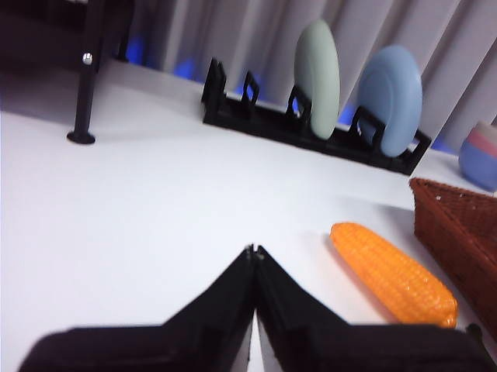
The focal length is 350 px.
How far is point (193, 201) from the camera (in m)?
0.363
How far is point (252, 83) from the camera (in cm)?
58.5
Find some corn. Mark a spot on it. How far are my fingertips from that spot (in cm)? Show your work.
Where the fingertips would meet: pixel (254, 257), depth ~ 13.3 cm
Corn: pixel (392, 271), depth ~ 30.0 cm
Forward = object depth - fingertip depth = 30.0 - 13.3 = 16.7 cm
Right of the fingertips ~ 11.7 cm
Down from the fingertips ~ 4.5 cm
Straight-line distance = sqrt(forward**2 + right**2 + down**2) = sqrt(16.7**2 + 11.7**2 + 4.5**2) = 20.9 cm
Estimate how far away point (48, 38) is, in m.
0.316
